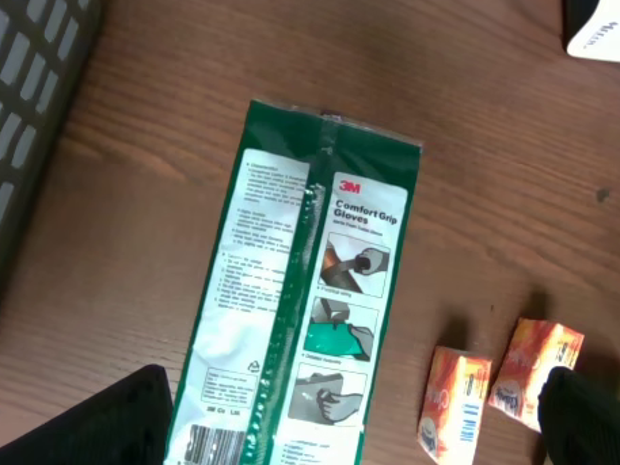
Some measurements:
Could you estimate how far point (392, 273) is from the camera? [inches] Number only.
13.2

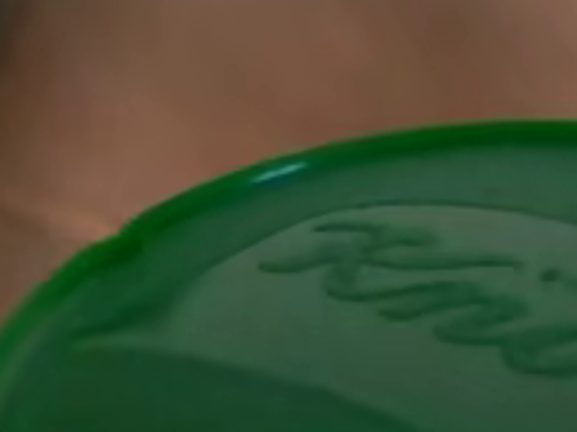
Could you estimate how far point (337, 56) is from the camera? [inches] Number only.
18.8

